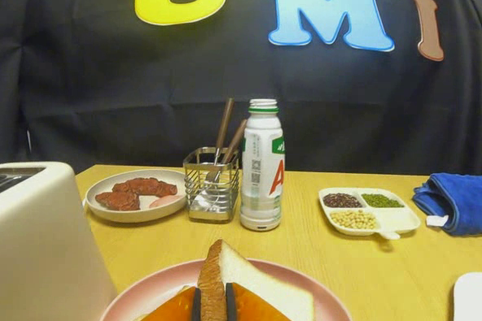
required jaw opening for the white bottle at [264, 135] (millimetres)	57
the metal utensil holder at [213, 180] distance from the white bottle at [264, 135] (millimetres)	116
deeper of the metal utensil holder at [213, 180] and the white bottle at [264, 135]	metal utensil holder
